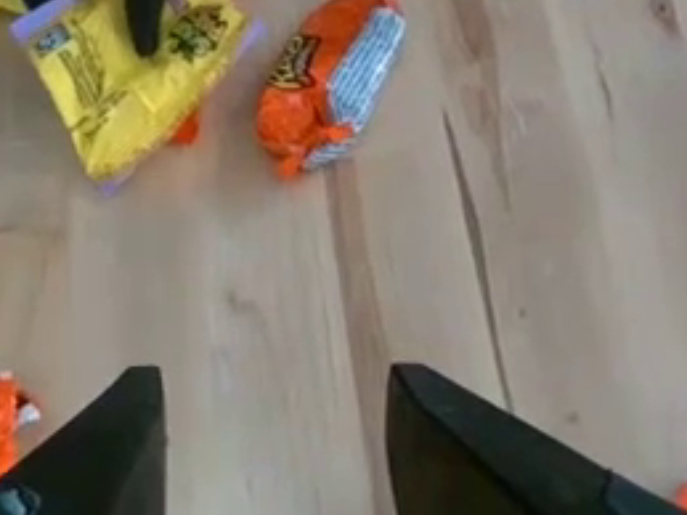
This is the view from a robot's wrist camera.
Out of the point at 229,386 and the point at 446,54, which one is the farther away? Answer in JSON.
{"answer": "point at 446,54"}
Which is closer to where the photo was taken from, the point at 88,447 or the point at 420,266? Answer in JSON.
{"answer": "point at 88,447"}
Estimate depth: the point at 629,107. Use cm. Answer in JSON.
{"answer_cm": 30.9}
